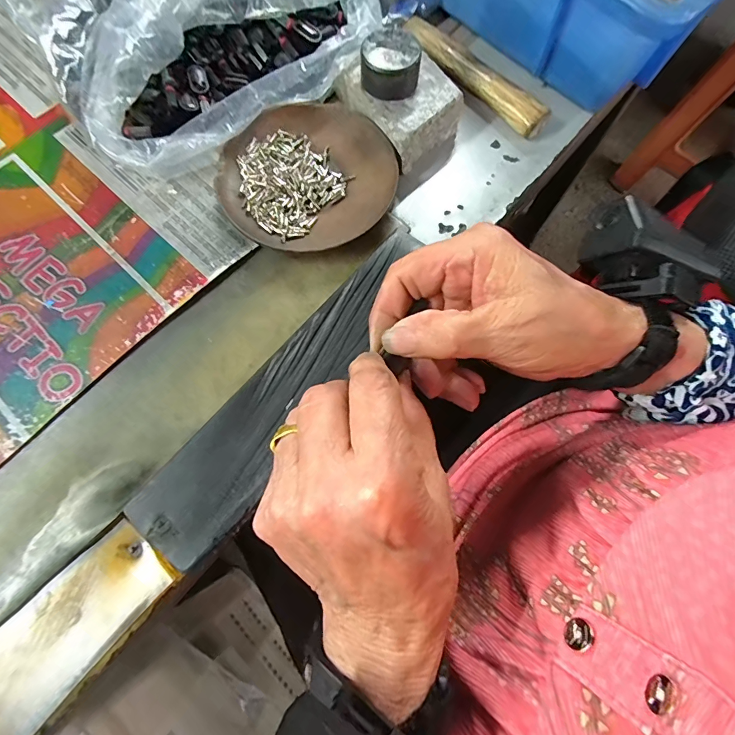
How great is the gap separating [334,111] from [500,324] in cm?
20.7

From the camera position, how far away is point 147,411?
226 mm

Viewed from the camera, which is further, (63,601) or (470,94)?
(470,94)

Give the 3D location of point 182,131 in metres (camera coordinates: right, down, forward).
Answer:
(-0.120, -0.153, 0.257)

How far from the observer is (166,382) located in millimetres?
231

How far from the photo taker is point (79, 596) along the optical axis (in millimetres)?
196

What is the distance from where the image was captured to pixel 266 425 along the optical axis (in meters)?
0.218

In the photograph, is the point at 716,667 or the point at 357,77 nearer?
the point at 716,667

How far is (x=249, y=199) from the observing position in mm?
256

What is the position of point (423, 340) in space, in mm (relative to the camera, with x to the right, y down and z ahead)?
(24, -12, 172)

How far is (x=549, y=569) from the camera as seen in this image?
20.0 cm

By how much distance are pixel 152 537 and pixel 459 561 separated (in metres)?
0.175

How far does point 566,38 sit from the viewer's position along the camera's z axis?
26.8cm

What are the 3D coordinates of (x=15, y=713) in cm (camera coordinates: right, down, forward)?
(-16.0, 15.8, 18.1)

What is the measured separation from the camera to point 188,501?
203mm

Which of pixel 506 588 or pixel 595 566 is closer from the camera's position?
pixel 595 566

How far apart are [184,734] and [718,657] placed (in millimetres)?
436

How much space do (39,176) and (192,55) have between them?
139 millimetres

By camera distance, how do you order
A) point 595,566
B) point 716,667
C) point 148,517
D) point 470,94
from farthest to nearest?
1. point 470,94
2. point 148,517
3. point 595,566
4. point 716,667

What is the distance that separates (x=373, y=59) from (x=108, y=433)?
27.3 centimetres

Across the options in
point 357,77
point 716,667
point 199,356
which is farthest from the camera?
point 357,77

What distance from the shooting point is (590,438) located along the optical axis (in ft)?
0.840

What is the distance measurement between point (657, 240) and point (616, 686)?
0.192 metres
